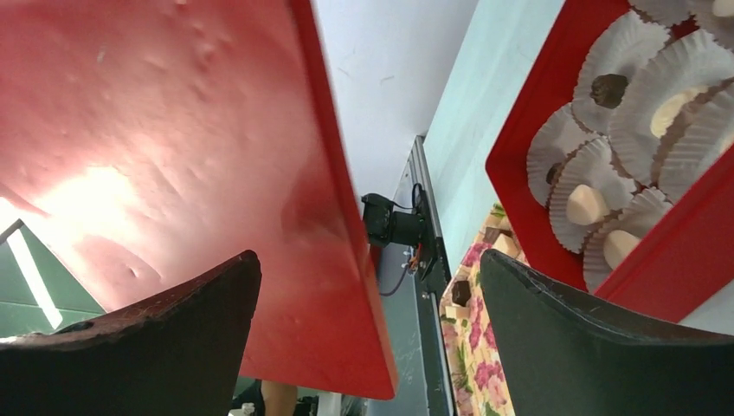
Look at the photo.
[request] To get my fingers lined up with the chocolate @ x=610, y=84, which way and how far do I move sideways? Give it in mm. No need to be exact.
[reply] 192mm to the right
[request] How far forward of the tool tip is the chocolate @ x=610, y=84, along the tool axis? Give it in mm. No need to be exact.
[reply] 181mm
[request] The white paper cup @ x=630, y=42 is on the left or the right of the end effector?
[reply] right
[request] The red box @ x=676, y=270 is on the left or the right of the end effector?
[reply] right
[request] In the direction the fingers point, how far is the red box ahead of the jaws? Give it in mm. No need to be exact.
[reply] 15mm
